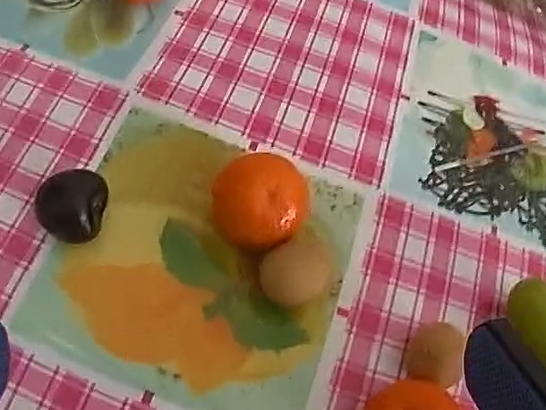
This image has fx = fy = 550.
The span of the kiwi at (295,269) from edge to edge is 3.0 cm.
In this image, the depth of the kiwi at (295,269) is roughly 19.7 cm.
